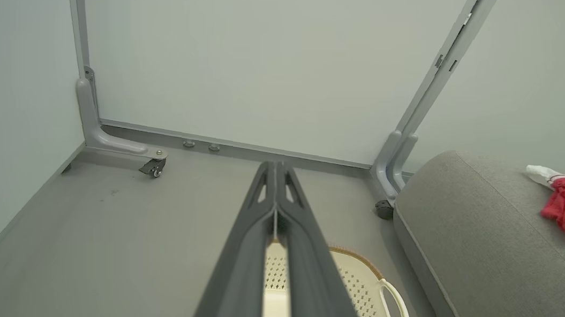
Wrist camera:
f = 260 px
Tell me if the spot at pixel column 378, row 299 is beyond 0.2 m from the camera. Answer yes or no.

yes

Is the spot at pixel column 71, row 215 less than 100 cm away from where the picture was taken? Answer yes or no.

yes

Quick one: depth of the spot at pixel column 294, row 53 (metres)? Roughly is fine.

0.70 m

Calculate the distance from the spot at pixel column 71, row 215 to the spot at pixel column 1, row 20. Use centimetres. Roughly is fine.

41 cm

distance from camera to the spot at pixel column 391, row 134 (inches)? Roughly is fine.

35 in

